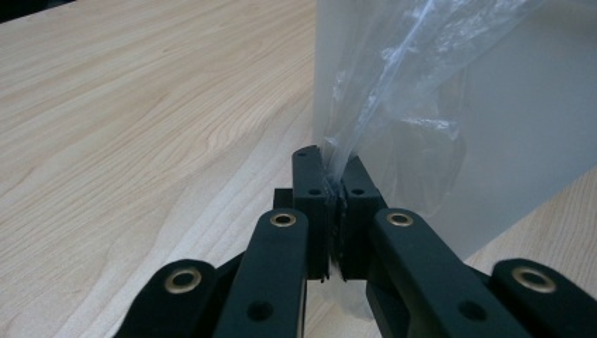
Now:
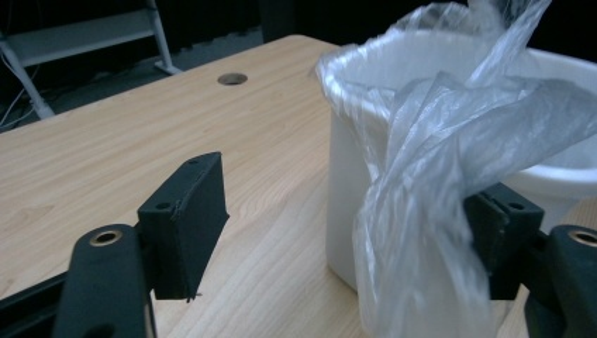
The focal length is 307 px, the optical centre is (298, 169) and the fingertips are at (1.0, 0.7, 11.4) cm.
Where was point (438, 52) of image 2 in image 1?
out of view
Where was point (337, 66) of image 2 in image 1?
out of view
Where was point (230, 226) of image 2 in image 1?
[196, 158]
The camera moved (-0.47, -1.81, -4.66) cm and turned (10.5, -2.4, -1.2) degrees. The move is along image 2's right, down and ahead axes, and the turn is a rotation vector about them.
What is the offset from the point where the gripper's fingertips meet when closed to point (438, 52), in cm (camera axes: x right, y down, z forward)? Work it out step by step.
Match in image 1: out of view, so can't triangulate
Depth ≈ 18.9 cm
Right of the camera = (x − centre x) × depth ÷ focal length = (438 − 298) × 18.9 ÷ 307 = 8.6 cm
Down from the camera = (y − centre y) × depth ÷ focal length = (52 − 169) × 18.9 ÷ 307 = -7.2 cm
Offset = (right, down, depth) − fingertips = (8.6, -7.2, 18.9) − (1.0, 0.7, 11.4) = (7.6, -7.9, 7.5) cm
Would closing now pinch that exact spot? no
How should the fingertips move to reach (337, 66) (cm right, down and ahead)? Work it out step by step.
Match in image 1: out of view, so can't triangulate
Depth ≈ 14.9 cm
Right of the camera = (x − centre x) × depth ÷ focal length = (337 − 298) × 14.9 ÷ 307 = 1.9 cm
Down from the camera = (y − centre y) × depth ÷ focal length = (66 − 169) × 14.9 ÷ 307 = -5.0 cm
Offset = (right, down, depth) − fingertips = (1.9, -5.0, 14.9) − (1.0, 0.7, 11.4) = (0.9, -5.7, 3.5) cm
Would closing now pinch that exact spot? no
